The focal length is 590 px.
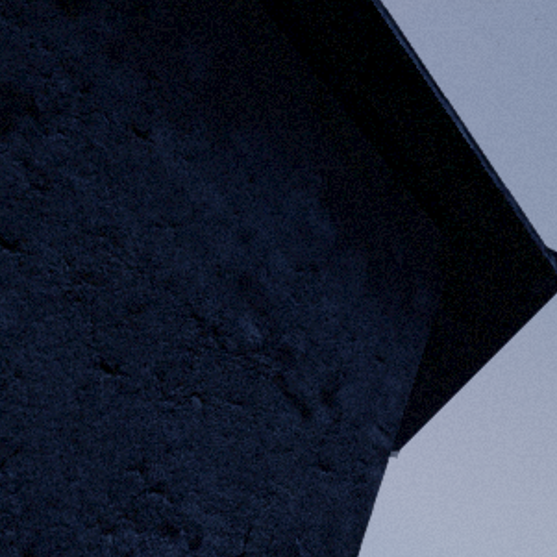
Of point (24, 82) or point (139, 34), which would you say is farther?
point (139, 34)

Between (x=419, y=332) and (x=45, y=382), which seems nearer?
(x=45, y=382)

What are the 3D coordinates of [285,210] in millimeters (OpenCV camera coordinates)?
(54, -351, 3050)

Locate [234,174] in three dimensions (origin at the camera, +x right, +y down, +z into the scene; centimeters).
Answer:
(-20, -49, 286)

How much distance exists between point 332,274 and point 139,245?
3.67 ft

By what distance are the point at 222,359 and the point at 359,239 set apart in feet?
3.84

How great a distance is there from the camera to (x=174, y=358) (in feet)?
8.31

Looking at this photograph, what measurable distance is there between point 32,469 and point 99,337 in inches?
19.8

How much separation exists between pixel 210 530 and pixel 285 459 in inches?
19.1

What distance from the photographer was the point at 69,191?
92.2 inches

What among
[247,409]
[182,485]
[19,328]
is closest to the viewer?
[19,328]

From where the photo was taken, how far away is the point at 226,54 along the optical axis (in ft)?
9.61

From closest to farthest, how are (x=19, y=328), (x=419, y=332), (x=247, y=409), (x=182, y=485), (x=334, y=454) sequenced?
1. (x=19, y=328)
2. (x=182, y=485)
3. (x=247, y=409)
4. (x=334, y=454)
5. (x=419, y=332)

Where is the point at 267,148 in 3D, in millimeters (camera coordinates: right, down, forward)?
(-40, -655, 3021)

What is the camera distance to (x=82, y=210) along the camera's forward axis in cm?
236

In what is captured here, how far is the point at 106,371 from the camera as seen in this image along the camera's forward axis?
2.34 metres

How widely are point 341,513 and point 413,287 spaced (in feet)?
4.67

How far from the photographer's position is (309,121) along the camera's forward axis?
3249 mm

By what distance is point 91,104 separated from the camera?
2.45 metres

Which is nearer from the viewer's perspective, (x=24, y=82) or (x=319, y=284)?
(x=24, y=82)

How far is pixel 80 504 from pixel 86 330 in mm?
624

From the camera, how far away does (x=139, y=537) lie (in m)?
2.34

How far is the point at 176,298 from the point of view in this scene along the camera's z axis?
8.45 feet
